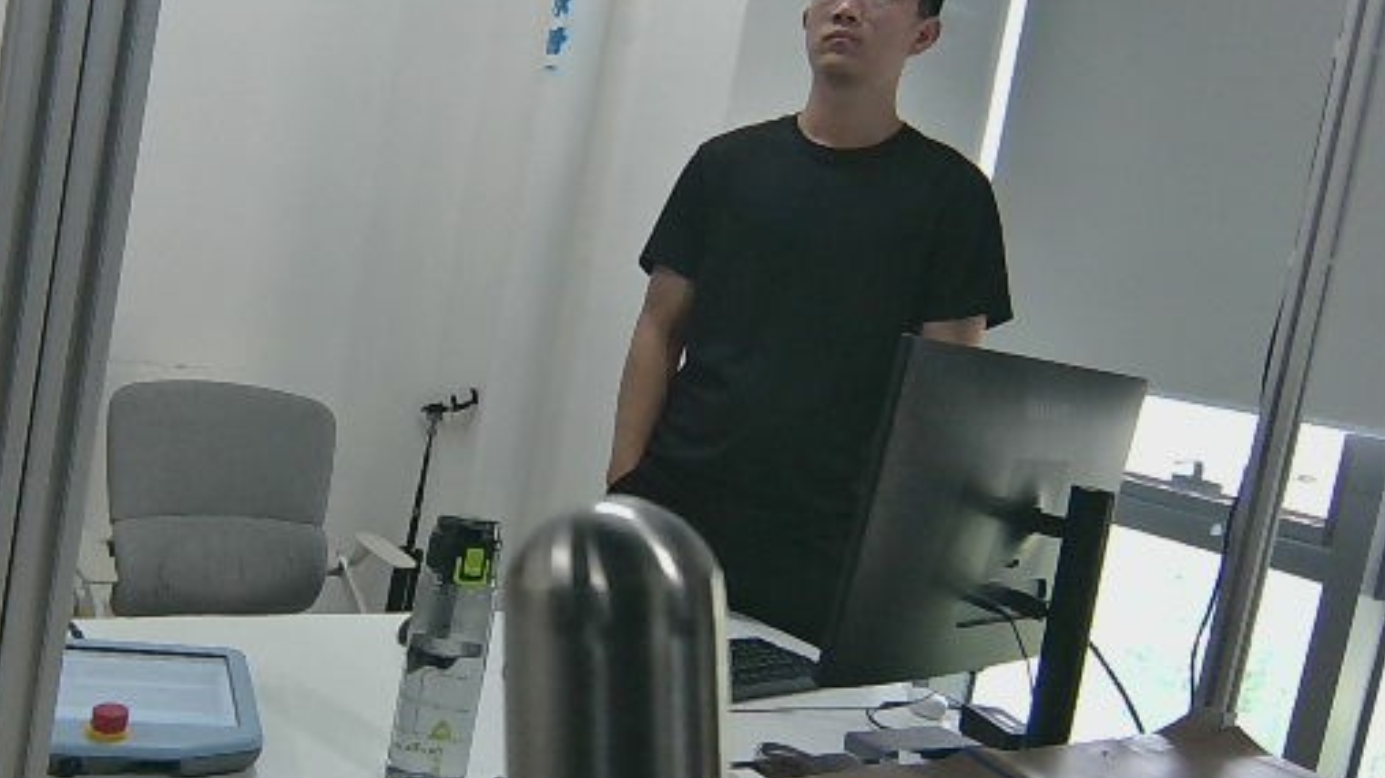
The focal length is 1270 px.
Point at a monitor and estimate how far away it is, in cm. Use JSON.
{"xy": [1001, 449], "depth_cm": 121.9}
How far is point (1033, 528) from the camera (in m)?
1.274
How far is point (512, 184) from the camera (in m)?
2.927
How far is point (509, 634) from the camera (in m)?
0.125
